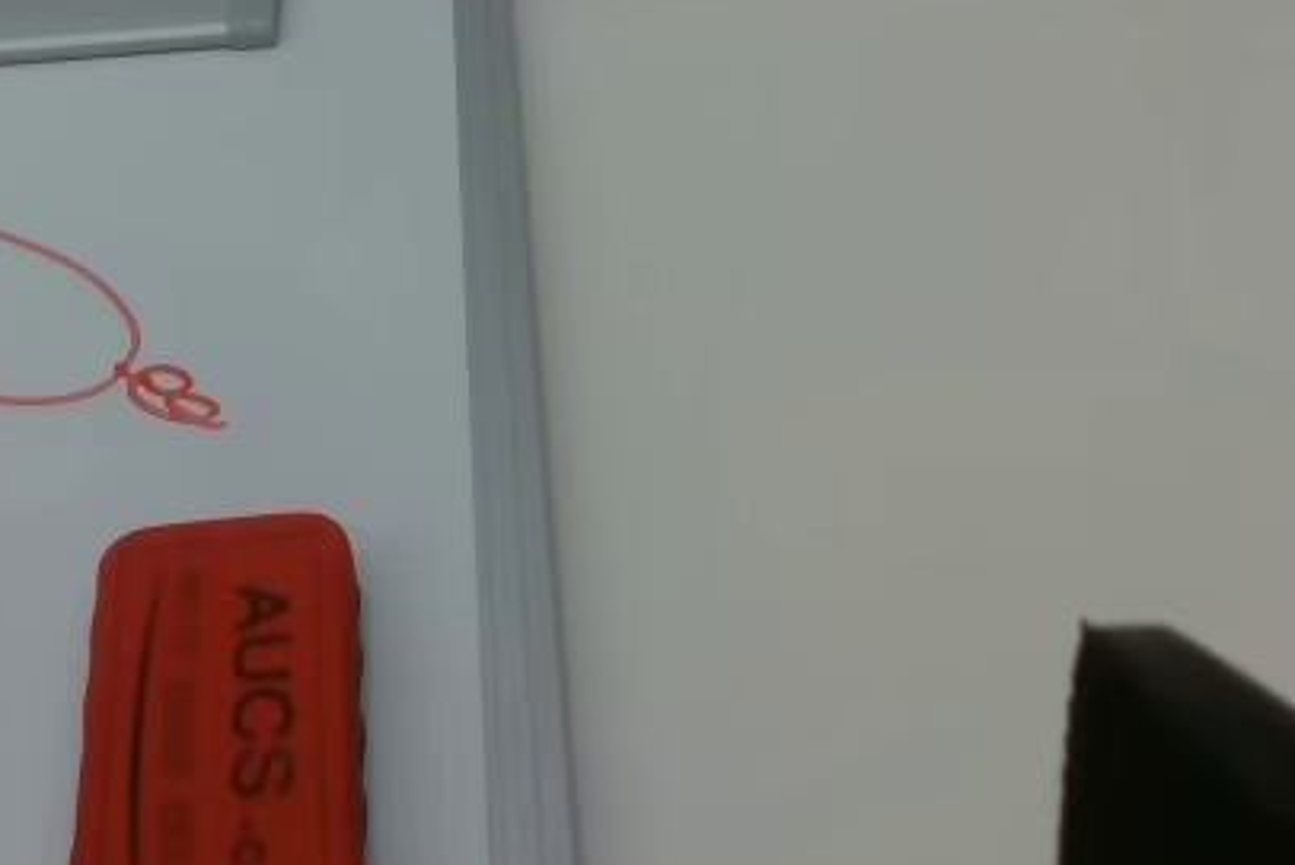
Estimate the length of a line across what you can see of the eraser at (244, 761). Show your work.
Physical span ≈ 5.7 cm
Edges: (81, 761), (362, 761)
Span in the image = 362 − 81 = 281 px
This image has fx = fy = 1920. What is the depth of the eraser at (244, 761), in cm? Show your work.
Distance from the camera = focal length × physical span / span in the image = 1920 × 5.7 / 281 = 38.9 cm
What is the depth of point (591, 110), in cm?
54.0
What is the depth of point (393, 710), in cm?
41.3
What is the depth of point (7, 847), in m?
0.403
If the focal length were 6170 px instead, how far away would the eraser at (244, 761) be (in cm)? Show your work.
Distance from the camera = focal length × physical span / span in the image = 6170 × 5.7 / 281 = 125.2 cm
